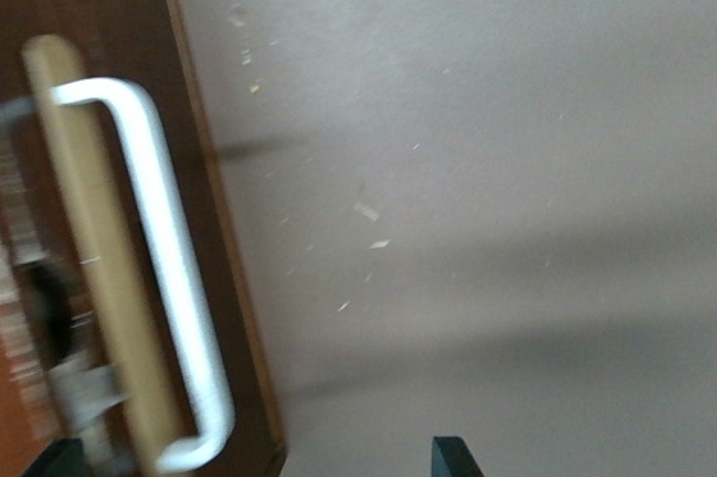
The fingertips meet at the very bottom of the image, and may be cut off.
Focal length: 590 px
jaw alignment to the white bar handle near 171,276: 3.9 centimetres to the left, then 4.1 centimetres up
distance camera to the white bar handle near 171,276: 23.0 centimetres
